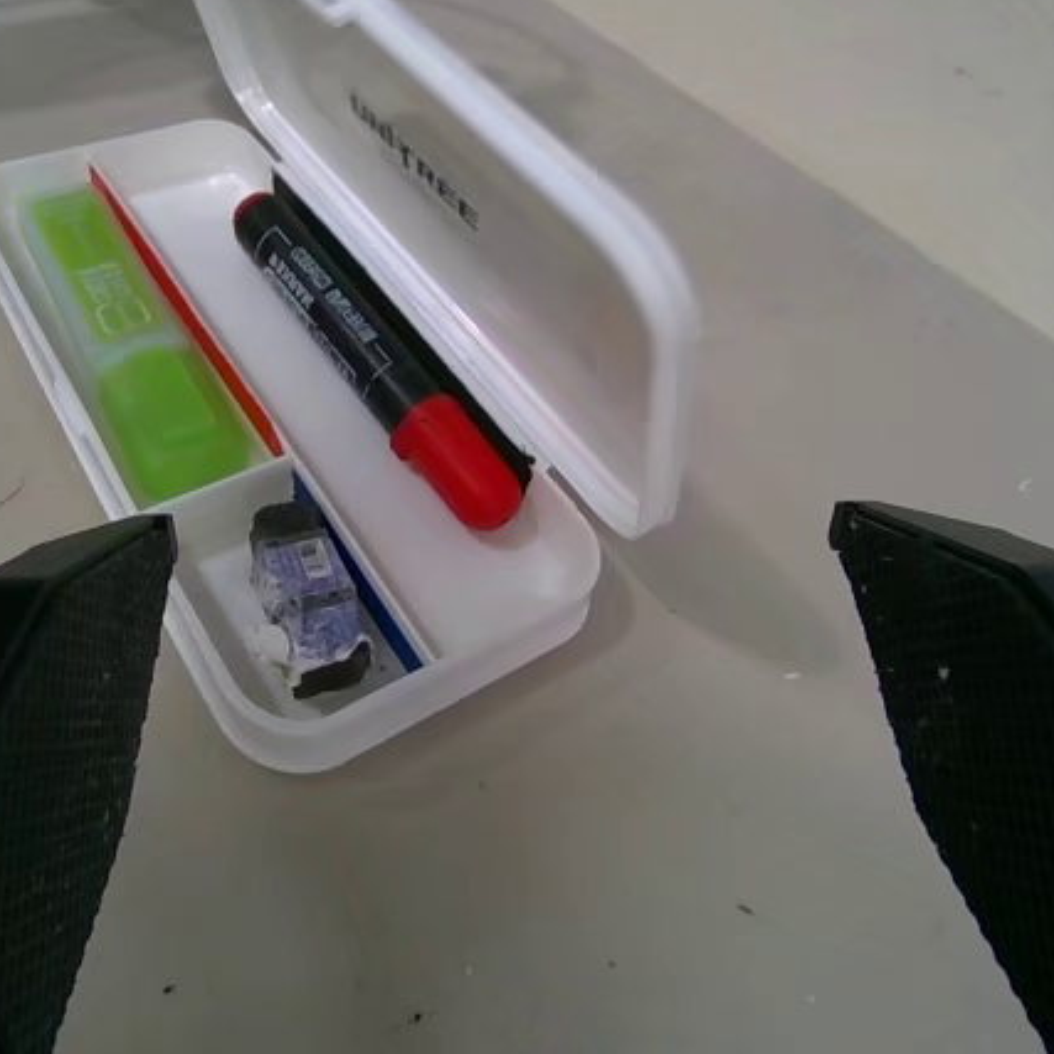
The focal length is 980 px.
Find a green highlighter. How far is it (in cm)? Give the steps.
Position in the image: (174, 430)
Endpoints: (79, 363), (174, 316)
Size in the image = √((174 - 79)² + (363 - 316)²) = 106 px
True size ≈ 2.6 cm
Depth = focal length × true size / size in the image = 980 × 2.6 / 106 = 24.0 cm
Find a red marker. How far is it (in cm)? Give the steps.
Position in the image: (435, 438)
Endpoints: (351, 383), (398, 342)
Size in the image = √((398 - 351)² + (383 - 342)²) = 62 px
True size ≈ 1.5 cm
Depth = focal length × true size / size in the image = 980 × 1.5 / 62 = 23.7 cm
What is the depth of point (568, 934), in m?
0.172
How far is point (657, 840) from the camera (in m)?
0.184
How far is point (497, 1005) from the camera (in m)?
0.164
